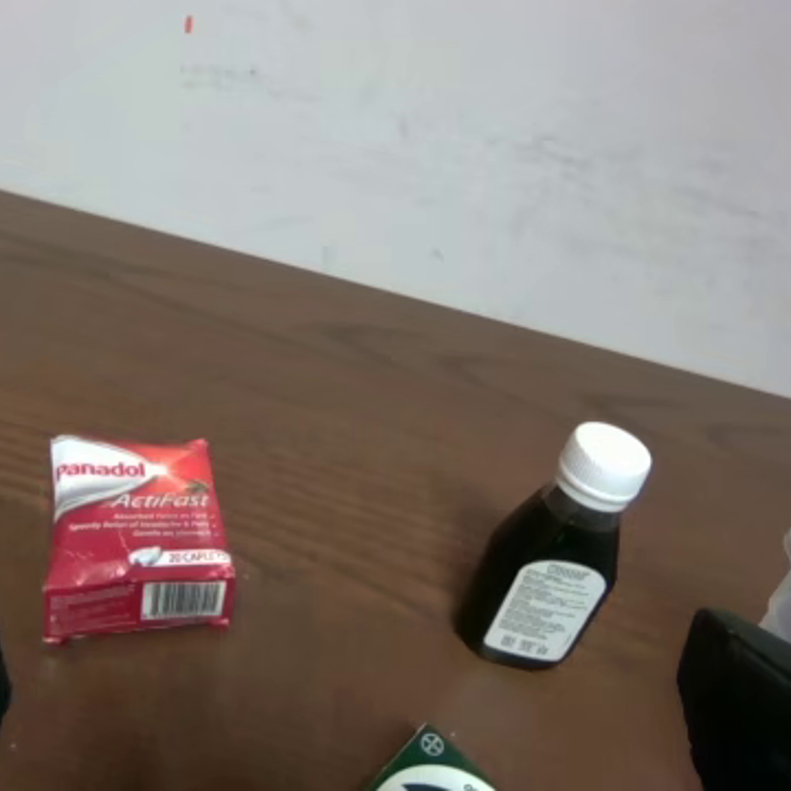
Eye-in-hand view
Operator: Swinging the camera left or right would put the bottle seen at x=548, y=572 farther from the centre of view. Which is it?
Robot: Left
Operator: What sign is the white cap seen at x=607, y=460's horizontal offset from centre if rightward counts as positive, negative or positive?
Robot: Positive
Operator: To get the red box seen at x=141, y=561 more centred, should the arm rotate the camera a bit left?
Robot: Yes
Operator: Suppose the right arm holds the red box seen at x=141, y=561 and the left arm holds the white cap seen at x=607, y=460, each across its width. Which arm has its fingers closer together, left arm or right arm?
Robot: Left arm
